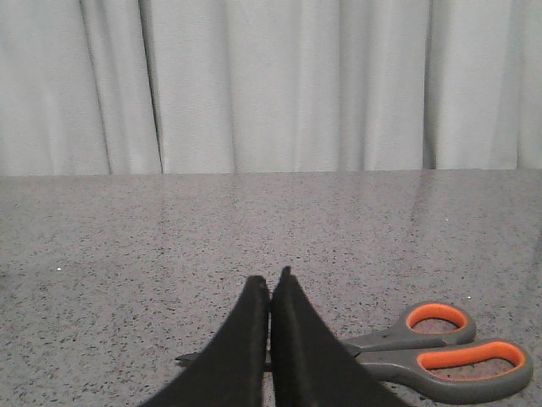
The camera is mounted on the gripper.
Input: Given the gripper's current pointing direction, how far ahead of the fingertips is the scissors seen at [440, 358]? Round it. Reply in plain English.
Output: The scissors seen at [440, 358] lies ahead of the gripper tips, along the gripper axis, by 4 inches.
Input: What left-right and up-down translation of the end effector aligns it with the scissors seen at [440, 358], leaving depth alone? Round it. Reply in plain English.
Output: Centering the claw on the scissors seen at [440, 358] means moving it 4 inches right and 4 inches down.
